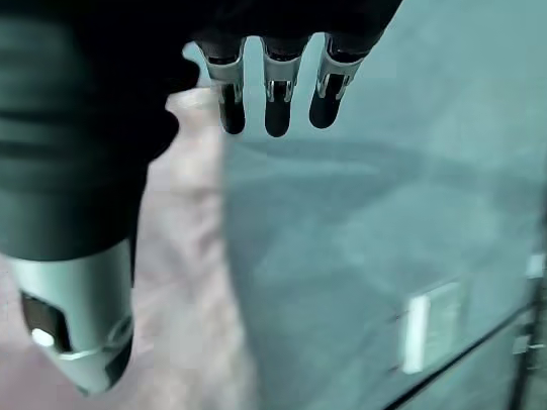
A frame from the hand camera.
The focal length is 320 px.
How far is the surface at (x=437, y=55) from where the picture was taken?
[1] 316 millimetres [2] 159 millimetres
[1] 316 millimetres
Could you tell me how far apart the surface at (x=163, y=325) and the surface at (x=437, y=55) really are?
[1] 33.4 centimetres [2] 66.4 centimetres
[1] 33.4 centimetres
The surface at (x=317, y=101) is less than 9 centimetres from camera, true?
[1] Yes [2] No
[2] No
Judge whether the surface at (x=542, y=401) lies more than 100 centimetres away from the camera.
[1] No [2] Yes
[1] No
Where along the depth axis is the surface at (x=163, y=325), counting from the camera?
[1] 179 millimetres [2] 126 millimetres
[1] 179 millimetres
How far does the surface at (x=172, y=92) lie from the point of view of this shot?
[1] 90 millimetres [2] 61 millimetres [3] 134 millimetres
[2] 61 millimetres
